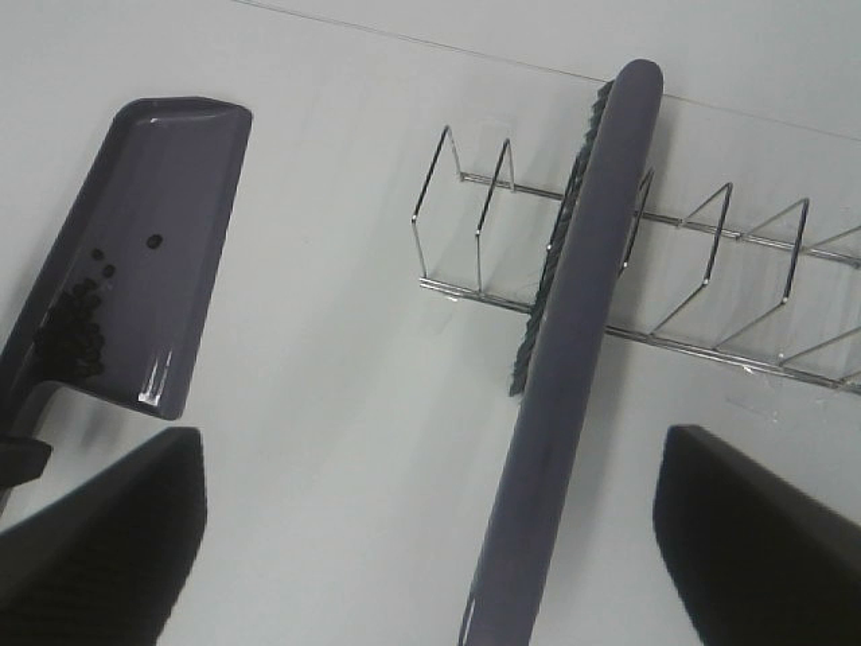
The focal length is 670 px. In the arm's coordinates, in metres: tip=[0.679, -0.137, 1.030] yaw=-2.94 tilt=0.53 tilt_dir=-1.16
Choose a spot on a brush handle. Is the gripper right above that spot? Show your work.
Brush handle: pixel (506, 591)
Spot straight below the gripper: (477, 423)
Offset right in the picture ~ 0.015 m
Offset up in the picture ~ -0.062 m
Picture right, in the arm's axes = (cos(yaw), sin(yaw)) = (cos(-2.94), sin(-2.94)) = (-0.980, -0.200)
Picture up, in the arm's axes = (-sin(yaw), cos(yaw)) = (0.200, -0.980)
Move = offset right * picture right + offset up * picture up = 0.015 * (-0.980, -0.200) + (-0.062) * (0.200, -0.980) = (-0.027, 0.058) m
Goal = tip + move = (0.679, -0.137) + (-0.027, 0.058) = (0.652, -0.079) m
Distance to move = sqrt((-0.027)**2 + 0.058**2) = 0.064 m
Lined up (within 0.02 m)? 0.064 >= 0.02, so no
